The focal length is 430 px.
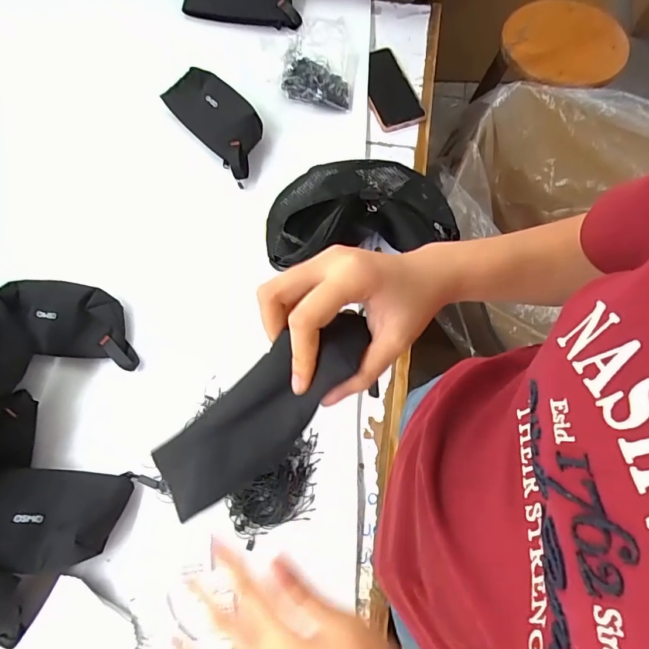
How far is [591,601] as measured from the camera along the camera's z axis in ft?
0.548

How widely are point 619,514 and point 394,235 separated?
44.9cm

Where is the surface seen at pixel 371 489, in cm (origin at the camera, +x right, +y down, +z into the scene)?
(5.4, 19.2, 50.6)

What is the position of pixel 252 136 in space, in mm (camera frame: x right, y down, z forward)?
(-102, -266, 615)

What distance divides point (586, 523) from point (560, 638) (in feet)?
0.176

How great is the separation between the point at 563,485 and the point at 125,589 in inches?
18.61

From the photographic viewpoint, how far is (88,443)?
1.705 ft

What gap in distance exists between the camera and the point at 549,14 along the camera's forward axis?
96.0 cm

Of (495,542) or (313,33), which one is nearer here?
(495,542)

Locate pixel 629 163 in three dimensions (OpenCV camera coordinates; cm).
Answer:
(68.4, -36.2, 97.5)

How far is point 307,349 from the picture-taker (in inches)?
9.42

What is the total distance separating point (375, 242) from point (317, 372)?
40.6cm

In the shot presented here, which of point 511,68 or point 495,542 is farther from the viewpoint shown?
point 511,68

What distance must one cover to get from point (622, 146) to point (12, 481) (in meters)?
1.244

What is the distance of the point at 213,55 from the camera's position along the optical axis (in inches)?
29.45

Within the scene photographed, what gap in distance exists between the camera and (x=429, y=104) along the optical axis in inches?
27.06

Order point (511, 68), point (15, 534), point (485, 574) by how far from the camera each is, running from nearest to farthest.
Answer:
point (485, 574)
point (15, 534)
point (511, 68)

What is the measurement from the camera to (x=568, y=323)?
0.735 ft

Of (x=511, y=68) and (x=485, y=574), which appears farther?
(x=511, y=68)

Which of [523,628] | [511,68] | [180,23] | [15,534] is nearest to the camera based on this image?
[523,628]

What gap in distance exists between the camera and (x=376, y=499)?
1.650ft

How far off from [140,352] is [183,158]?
0.320 m

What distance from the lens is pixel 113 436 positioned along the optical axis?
0.525 meters
